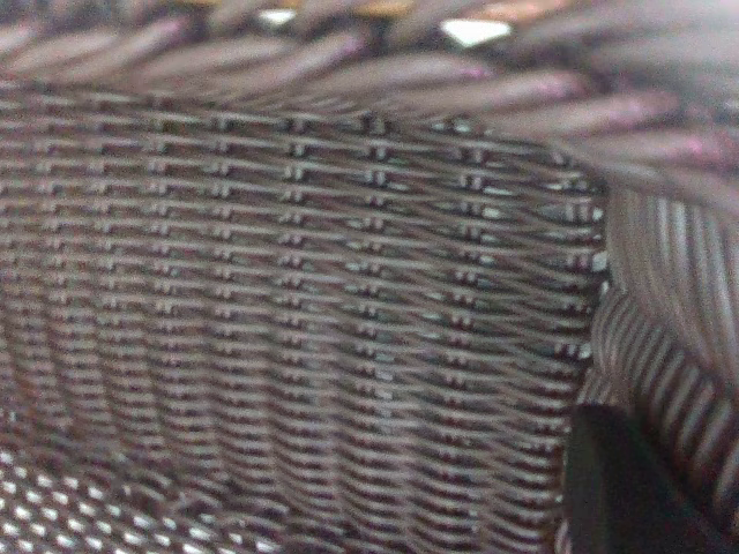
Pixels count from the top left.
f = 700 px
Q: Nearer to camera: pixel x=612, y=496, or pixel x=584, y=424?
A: pixel x=612, y=496
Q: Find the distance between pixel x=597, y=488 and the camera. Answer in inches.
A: roughly 3.9 inches
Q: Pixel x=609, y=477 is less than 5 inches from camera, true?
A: yes
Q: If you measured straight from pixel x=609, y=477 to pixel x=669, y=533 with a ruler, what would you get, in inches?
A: roughly 0.5 inches
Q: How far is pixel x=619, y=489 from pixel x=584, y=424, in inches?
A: roughly 0.8 inches
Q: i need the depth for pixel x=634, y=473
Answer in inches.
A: roughly 3.9 inches
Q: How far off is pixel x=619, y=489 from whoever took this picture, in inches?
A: roughly 3.8 inches
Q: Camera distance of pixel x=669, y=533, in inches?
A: roughly 3.4 inches
